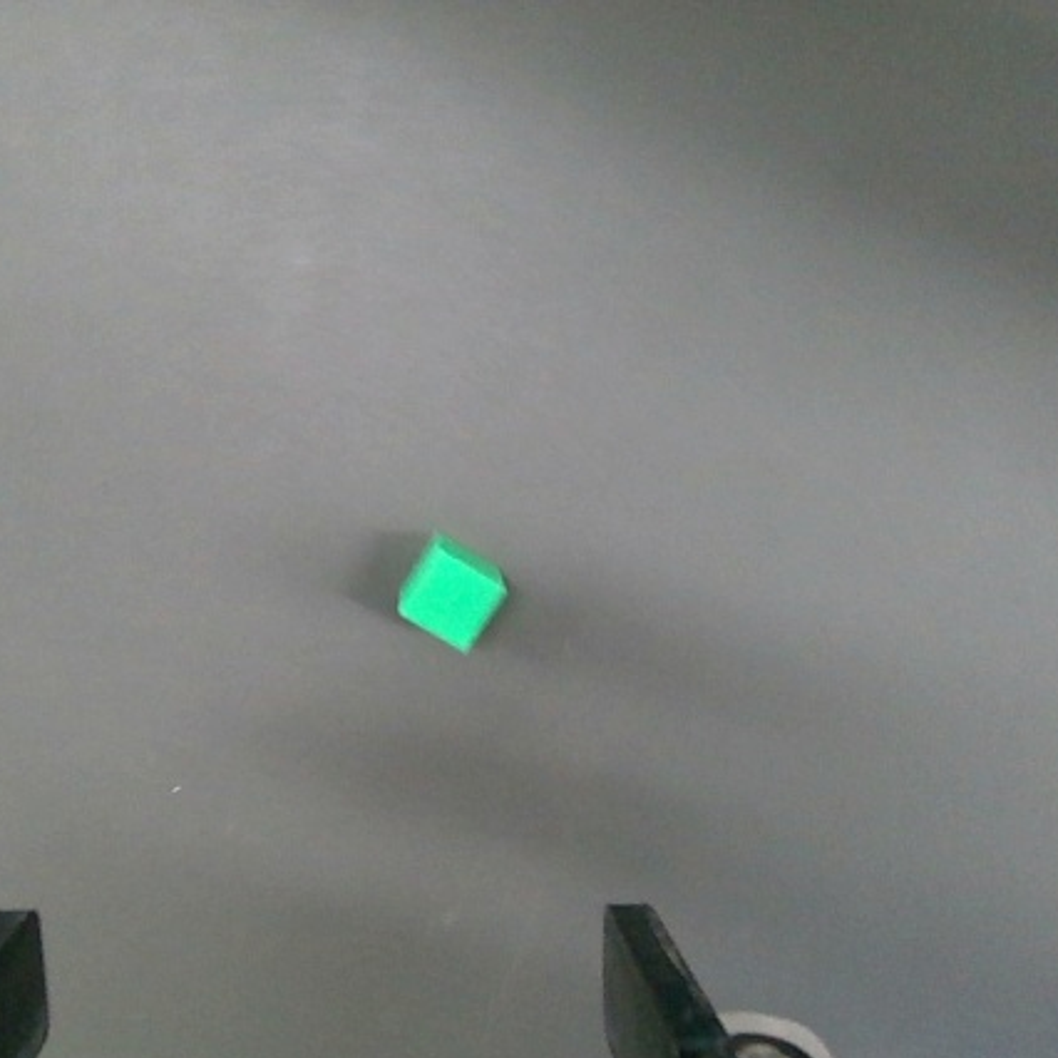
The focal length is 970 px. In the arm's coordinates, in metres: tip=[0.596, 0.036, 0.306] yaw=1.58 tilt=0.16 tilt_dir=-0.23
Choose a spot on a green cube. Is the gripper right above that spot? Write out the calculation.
Green cube: pixel (453, 592)
Spot straight below the gripper: (390, 582)
Error right in the picture ≈ 0.030 m
Error up in the picture ≈ 0.000 m
Picture right, in the arm's axes = (cos(yaw), sin(yaw)) = (cos(1.58), sin(1.58)) = (-0.009, 1.000)
Picture up, in the arm's axes = (-sin(yaw), cos(yaw)) = (-1.000, -0.009)
Move = error right × picture right + error up × picture up = 0.030 × (-0.009, 1.000) + 0.000 × (-1.000, -0.009) = (0.000, 0.030) m
Goal = tip + move = (0.596, 0.036) + (0.000, 0.030) = (0.596, 0.066) m
Distance to move = √(0.000² + 0.030²) = 0.030 m
Lined up (within 0.02 m)? 0.030 ≥ 0.02, so no
